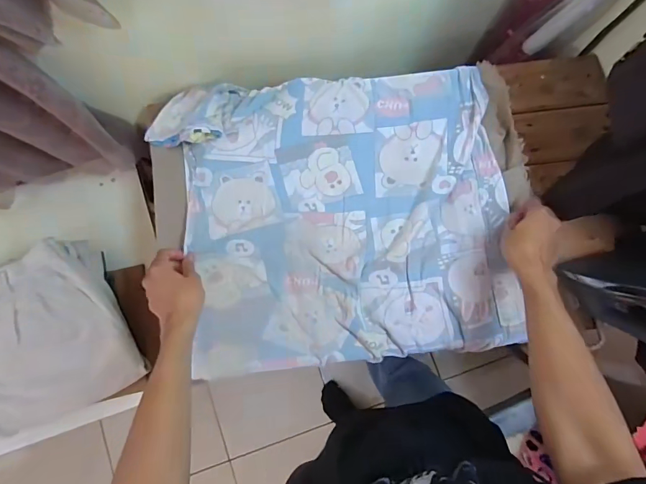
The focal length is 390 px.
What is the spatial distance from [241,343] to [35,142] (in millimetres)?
455

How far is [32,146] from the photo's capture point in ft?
2.117

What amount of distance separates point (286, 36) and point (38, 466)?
186.8cm

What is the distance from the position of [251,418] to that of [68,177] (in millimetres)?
1047

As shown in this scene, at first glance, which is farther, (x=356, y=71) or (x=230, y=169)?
(x=356, y=71)

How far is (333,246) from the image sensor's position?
0.639 m

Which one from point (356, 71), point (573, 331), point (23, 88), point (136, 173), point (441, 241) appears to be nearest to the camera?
point (573, 331)

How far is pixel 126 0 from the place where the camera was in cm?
64.2

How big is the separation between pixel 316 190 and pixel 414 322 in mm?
269

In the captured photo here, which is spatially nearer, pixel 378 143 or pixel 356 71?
pixel 378 143

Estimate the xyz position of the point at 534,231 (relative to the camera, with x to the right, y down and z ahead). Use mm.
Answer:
(287, -14, 520)

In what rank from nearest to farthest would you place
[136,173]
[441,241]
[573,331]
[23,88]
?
[573,331] < [23,88] < [441,241] < [136,173]

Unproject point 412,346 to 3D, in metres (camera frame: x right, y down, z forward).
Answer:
(0.141, 0.164, 0.610)

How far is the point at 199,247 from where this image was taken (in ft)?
2.135

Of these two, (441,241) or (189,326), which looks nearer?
(189,326)

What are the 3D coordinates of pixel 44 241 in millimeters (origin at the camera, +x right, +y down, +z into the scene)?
(-468, 0, 683)

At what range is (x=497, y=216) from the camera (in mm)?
631

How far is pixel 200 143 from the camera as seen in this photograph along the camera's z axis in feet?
2.244

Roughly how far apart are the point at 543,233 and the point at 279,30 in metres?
0.762

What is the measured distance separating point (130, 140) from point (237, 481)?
120.6 cm

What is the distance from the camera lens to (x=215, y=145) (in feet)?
2.254

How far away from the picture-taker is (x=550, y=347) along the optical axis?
0.432 metres

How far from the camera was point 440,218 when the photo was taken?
25.24 inches
